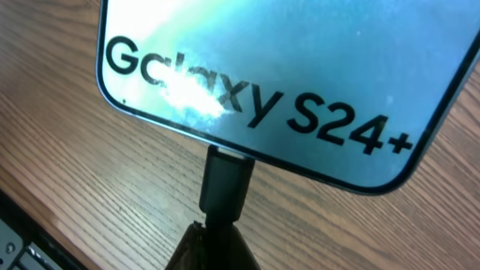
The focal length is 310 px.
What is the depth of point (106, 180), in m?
0.283
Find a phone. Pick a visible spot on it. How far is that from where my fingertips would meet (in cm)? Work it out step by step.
Where the fingertips would meet: at (219, 239), depth: about 9.5 cm
Phone: at (317, 37), depth: about 6.0 cm
Forward = object depth - fingertip depth = 6.0 - 9.5 = -3.5 cm
Right of the fingertips: about 1.9 cm
Down from the fingertips: about -5.3 cm
Total distance = sqrt(forward^2 + right^2 + down^2) = sqrt((-3.5)^2 + 1.9^2 + (-5.3)^2) = 6.6 cm
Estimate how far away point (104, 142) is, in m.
0.278
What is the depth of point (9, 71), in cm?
28.8
